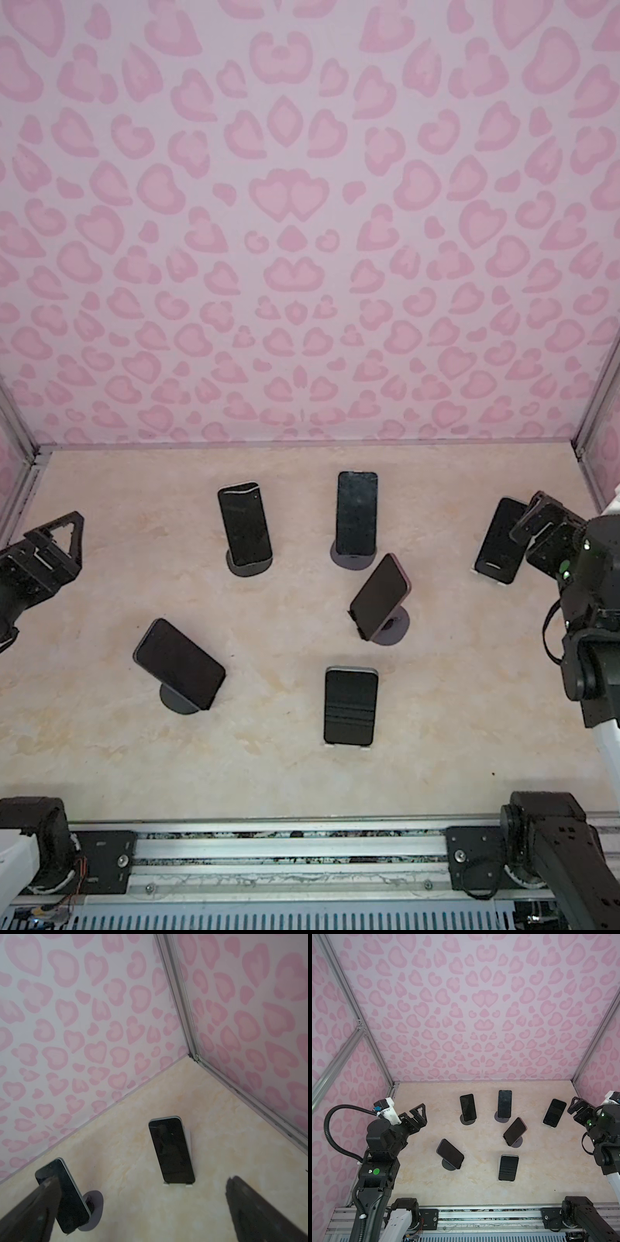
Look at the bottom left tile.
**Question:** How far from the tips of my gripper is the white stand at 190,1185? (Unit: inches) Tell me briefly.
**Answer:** Around 13.3 inches, I'd say.

